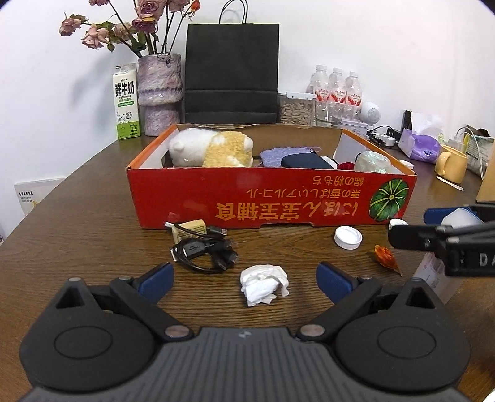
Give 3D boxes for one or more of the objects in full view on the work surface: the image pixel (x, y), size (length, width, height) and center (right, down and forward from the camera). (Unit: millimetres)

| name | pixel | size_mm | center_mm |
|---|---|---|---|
| crumpled white tissue | [259, 283] | [31, 25, 26] | [11, 64, 163] |

